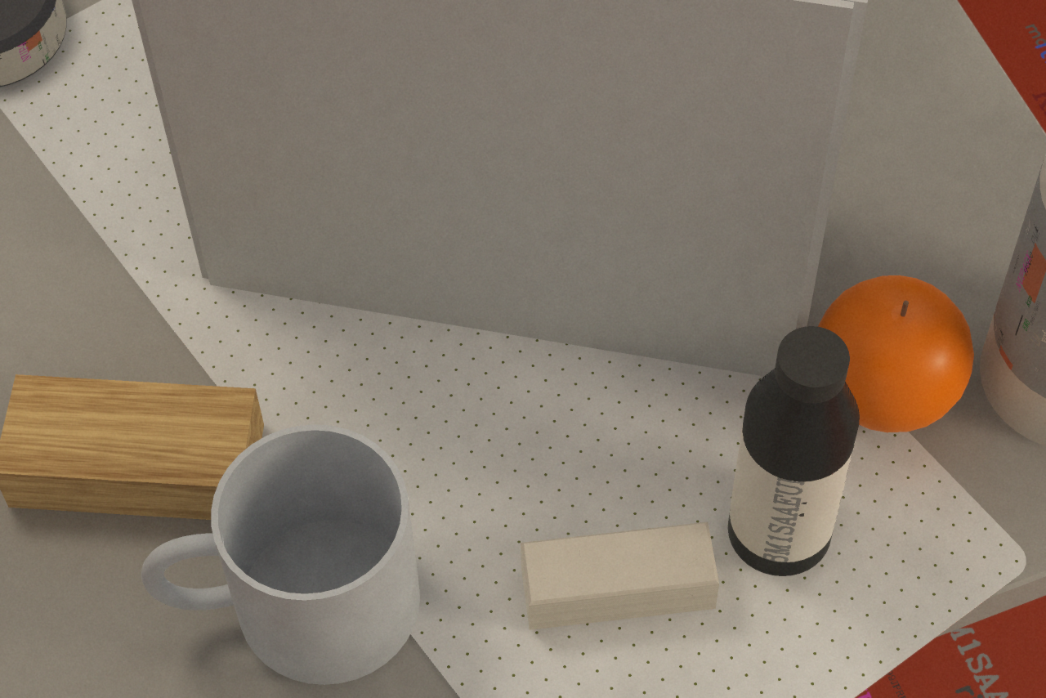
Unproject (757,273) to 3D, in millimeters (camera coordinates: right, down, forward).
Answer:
(109, -35, 984)

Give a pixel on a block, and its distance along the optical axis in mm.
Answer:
[122, 445], 1002 mm

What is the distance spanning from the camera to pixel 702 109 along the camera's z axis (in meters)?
0.890

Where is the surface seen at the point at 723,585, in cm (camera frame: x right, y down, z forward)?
(9.5, 11.2, 99.8)

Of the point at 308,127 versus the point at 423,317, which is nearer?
the point at 308,127

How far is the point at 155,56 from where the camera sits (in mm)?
937

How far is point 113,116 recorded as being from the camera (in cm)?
115.1

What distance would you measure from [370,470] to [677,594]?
15.2cm

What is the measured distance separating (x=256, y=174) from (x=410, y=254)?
0.282 ft

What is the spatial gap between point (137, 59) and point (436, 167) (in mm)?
282

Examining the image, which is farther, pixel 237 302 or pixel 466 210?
pixel 237 302

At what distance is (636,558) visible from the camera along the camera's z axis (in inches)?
38.30

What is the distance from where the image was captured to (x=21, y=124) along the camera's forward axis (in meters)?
1.149

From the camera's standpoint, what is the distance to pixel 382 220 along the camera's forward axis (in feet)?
3.312

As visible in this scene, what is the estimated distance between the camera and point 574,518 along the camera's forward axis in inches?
40.06

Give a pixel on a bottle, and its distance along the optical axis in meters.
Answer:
[794, 455], 0.905 meters

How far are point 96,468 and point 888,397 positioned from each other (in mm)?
374

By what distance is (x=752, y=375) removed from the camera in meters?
1.059

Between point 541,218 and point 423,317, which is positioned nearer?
point 541,218
